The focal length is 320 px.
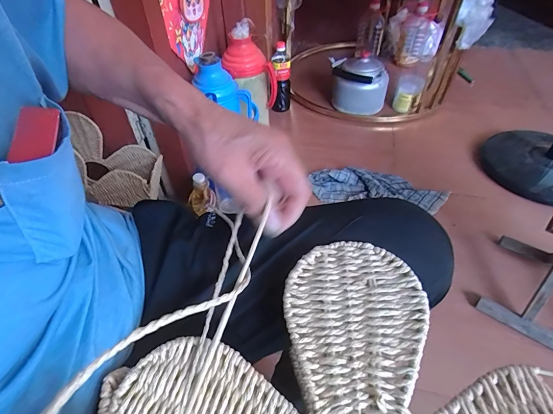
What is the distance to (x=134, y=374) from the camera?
245 millimetres

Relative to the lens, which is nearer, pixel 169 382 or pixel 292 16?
pixel 169 382

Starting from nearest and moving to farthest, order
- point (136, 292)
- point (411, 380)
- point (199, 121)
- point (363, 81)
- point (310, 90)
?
1. point (411, 380)
2. point (199, 121)
3. point (136, 292)
4. point (363, 81)
5. point (310, 90)

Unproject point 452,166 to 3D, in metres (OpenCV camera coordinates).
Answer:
(0.623, -0.143, 1.186)

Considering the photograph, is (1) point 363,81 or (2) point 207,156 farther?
(1) point 363,81

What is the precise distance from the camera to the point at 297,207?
29.6 cm

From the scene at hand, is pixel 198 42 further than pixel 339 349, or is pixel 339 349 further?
pixel 198 42

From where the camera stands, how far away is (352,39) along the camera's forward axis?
170.9cm

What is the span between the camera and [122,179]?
763mm

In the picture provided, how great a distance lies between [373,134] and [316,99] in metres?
0.291

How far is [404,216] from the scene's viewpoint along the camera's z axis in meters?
0.336

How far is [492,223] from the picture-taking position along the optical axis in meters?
1.031

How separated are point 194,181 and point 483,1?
106.7cm

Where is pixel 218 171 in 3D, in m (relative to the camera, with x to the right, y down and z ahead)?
(-0.052, -0.032, 0.287)

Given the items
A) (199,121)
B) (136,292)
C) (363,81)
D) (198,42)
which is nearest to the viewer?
(199,121)

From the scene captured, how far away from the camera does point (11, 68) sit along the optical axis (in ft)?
0.678

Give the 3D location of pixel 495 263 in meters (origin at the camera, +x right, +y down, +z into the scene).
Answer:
(0.558, 0.146, 0.859)

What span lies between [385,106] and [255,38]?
64.6 centimetres

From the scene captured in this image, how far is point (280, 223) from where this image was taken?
304 mm

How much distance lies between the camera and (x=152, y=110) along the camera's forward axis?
317mm

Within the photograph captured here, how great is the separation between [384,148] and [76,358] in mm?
1270

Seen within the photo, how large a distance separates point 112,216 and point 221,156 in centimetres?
19.3

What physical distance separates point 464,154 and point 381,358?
117.0 cm
